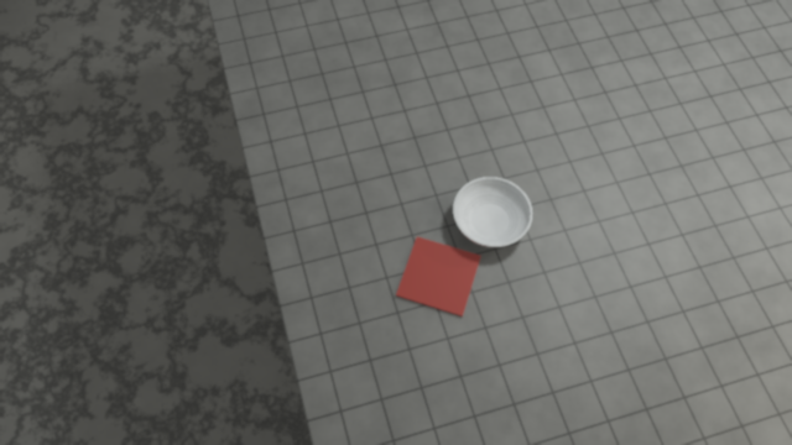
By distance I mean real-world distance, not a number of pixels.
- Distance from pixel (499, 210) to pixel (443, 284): 15.0 cm
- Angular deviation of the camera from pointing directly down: 28°
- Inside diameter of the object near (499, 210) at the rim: 11.0 cm
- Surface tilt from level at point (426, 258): 0°
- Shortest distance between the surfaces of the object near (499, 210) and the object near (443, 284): 1.7 cm
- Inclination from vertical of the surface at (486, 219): 90°
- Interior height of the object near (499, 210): 2.9 cm
